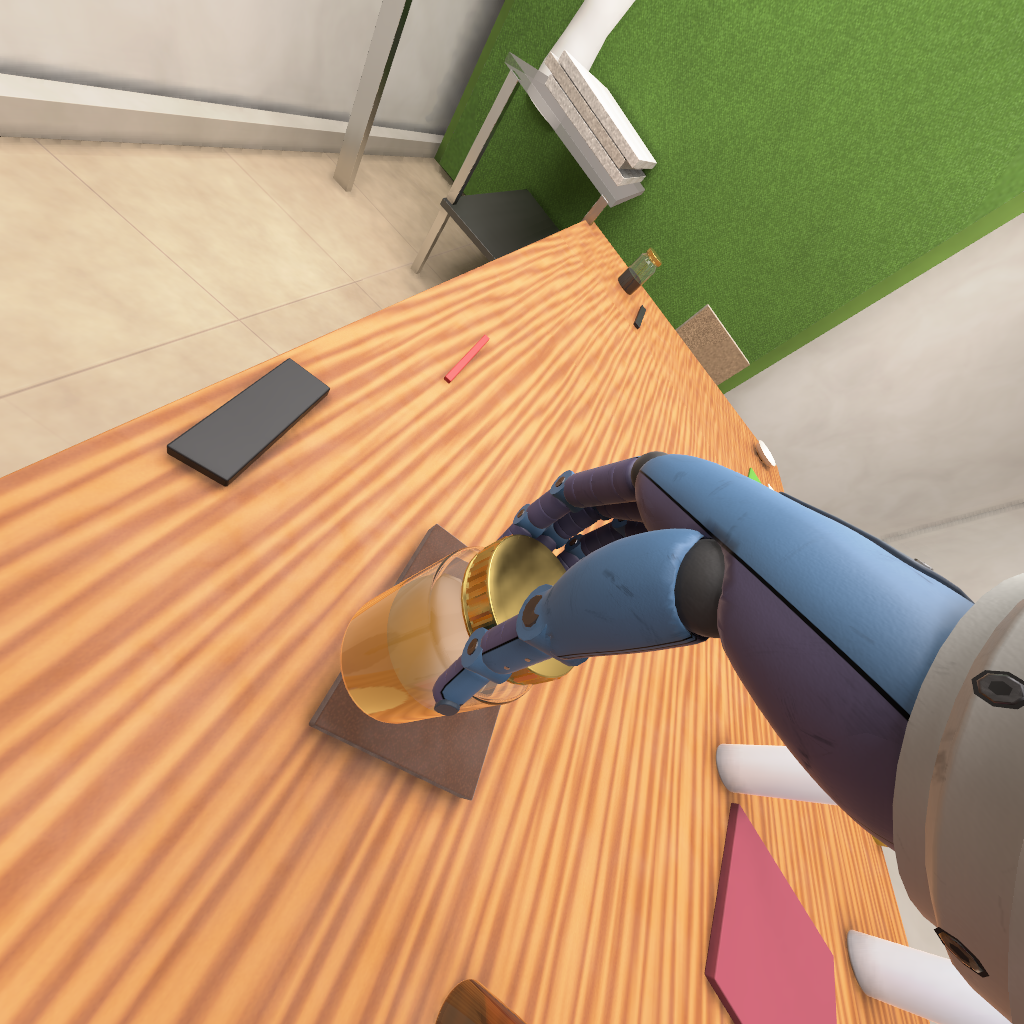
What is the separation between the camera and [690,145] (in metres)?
2.081

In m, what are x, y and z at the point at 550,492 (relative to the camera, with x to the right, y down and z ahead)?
(0.020, -0.010, 0.186)

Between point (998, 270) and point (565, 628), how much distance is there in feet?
13.387

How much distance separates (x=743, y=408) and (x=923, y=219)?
151.3 cm

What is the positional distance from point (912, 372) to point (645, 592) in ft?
13.676

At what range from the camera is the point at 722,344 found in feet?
7.419

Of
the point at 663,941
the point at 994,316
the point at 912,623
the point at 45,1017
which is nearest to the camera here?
the point at 912,623

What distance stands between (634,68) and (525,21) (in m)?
0.655

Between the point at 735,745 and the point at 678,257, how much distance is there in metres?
2.842

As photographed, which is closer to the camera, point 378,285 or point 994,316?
point 378,285

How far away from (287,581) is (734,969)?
0.697 metres

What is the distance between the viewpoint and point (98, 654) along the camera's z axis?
24.2 centimetres

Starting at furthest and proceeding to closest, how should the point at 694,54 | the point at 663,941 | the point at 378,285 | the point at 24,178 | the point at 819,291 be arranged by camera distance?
1. the point at 819,291
2. the point at 694,54
3. the point at 378,285
4. the point at 24,178
5. the point at 663,941

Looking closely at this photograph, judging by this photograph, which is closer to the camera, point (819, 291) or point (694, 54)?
point (694, 54)

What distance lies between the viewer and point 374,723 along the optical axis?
30.6cm

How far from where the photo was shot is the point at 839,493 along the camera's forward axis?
352.5 centimetres

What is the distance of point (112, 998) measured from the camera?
197 mm

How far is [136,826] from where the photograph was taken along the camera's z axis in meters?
0.224

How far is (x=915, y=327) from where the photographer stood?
2606 mm

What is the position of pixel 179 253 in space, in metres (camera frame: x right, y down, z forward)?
(-1.069, -0.831, 1.175)

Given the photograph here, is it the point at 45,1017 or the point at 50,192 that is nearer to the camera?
the point at 45,1017

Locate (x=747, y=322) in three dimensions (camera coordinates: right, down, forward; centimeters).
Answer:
(161.7, -130.1, 251.1)

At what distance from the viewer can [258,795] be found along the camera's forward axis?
262mm
